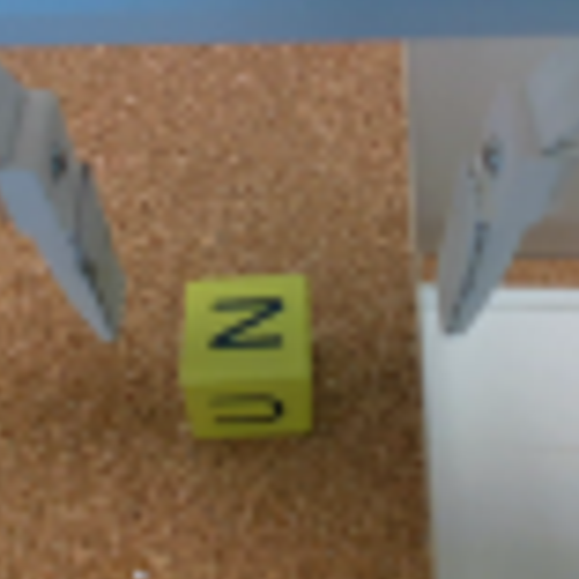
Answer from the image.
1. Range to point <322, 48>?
335 millimetres
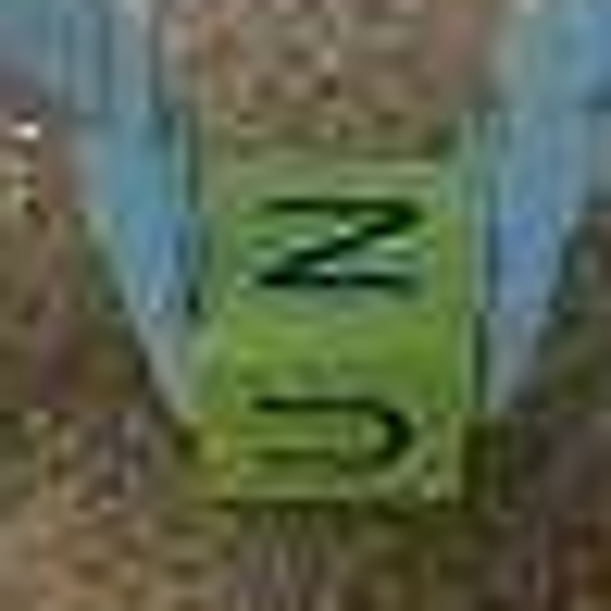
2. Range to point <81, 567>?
184 millimetres
